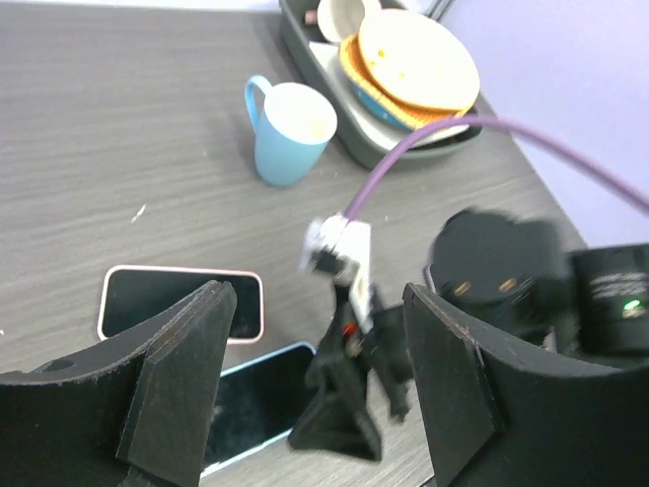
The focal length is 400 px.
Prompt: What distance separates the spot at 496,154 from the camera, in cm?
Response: The distance between the lens and the spot at 496,154 is 71.2 cm.

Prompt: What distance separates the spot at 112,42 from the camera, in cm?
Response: The distance between the lens and the spot at 112,42 is 51.2 cm.

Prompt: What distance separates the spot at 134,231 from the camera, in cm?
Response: The distance between the lens and the spot at 134,231 is 41.1 cm.

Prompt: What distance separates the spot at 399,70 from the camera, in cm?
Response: The distance between the lens and the spot at 399,70 is 58.4 cm.

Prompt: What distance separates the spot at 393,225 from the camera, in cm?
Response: The distance between the lens and the spot at 393,225 is 54.5 cm.

